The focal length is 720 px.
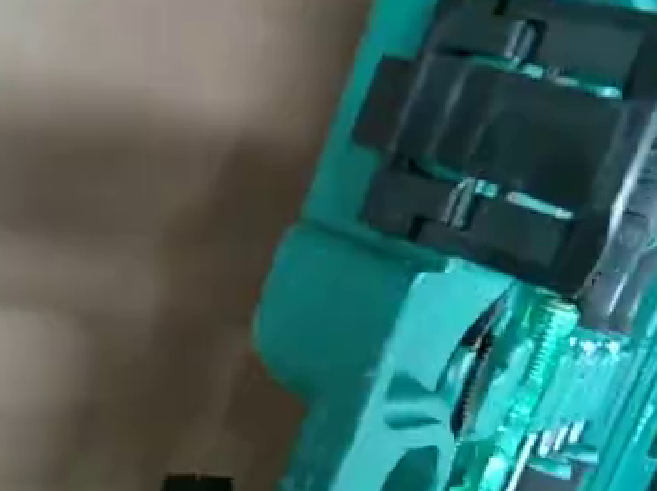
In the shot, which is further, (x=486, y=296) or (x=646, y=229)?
(x=646, y=229)

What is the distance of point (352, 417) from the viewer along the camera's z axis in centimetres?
13.6

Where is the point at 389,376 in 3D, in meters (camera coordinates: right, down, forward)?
(0.011, 0.025, 0.139)

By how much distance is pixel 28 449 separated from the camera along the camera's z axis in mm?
207

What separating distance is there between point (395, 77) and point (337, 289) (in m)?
0.04

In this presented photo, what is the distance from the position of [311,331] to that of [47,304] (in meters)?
0.10

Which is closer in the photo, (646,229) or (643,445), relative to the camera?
(646,229)

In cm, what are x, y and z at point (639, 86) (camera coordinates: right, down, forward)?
(4.9, -2.5, 12.2)

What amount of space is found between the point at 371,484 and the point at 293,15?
142mm

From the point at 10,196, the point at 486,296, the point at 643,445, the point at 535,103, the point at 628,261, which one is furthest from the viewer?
the point at 643,445

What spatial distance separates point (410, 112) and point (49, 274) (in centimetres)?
11.8

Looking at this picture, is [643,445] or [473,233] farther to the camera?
[643,445]

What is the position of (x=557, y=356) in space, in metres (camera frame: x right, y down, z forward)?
(0.068, 0.034, 0.226)

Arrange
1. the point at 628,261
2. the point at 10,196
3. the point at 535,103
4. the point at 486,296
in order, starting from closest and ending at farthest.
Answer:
the point at 535,103, the point at 486,296, the point at 10,196, the point at 628,261

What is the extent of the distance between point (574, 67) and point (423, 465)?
0.09m

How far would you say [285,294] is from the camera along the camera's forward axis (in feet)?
0.48

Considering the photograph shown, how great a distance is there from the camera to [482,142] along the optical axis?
0.13 metres

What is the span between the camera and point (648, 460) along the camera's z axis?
0.38 m

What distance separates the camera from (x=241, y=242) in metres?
0.23

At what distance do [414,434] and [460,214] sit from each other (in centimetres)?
5.1

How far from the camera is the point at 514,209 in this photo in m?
0.13

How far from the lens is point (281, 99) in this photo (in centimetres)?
22.8

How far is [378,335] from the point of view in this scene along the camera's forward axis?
5.33 inches
